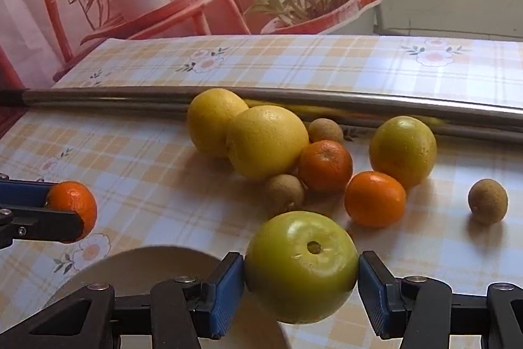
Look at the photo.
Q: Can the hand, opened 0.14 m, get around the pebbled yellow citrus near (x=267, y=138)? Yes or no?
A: Yes.
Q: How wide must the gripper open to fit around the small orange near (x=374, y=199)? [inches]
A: 1.5 in.
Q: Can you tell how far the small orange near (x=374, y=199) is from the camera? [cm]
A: 23.7 cm.
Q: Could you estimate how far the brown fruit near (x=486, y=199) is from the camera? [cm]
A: 22.3 cm.
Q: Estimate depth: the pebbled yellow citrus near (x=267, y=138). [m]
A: 0.269 m.
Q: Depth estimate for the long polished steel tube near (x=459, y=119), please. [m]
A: 0.274 m.
